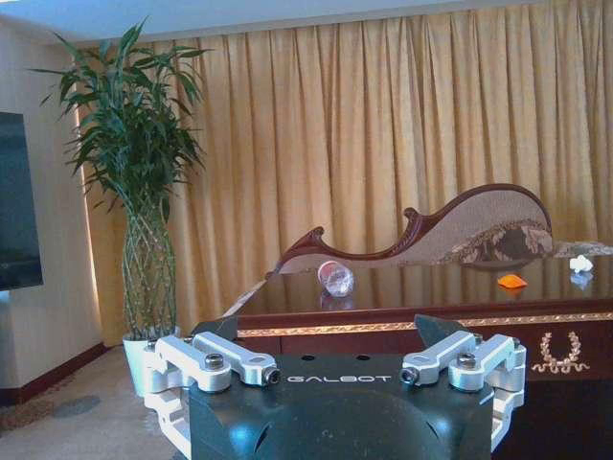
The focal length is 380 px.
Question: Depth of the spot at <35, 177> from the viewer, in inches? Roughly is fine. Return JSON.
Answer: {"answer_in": 96}

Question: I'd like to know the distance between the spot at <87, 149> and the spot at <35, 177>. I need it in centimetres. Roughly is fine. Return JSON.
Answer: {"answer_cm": 69}

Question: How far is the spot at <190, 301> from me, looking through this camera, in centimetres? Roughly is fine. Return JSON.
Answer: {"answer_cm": 289}

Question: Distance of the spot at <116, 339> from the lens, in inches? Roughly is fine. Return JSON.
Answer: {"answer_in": 117}

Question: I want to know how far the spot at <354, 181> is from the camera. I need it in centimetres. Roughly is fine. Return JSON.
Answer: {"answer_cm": 280}

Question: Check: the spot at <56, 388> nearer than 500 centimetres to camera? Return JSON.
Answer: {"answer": true}

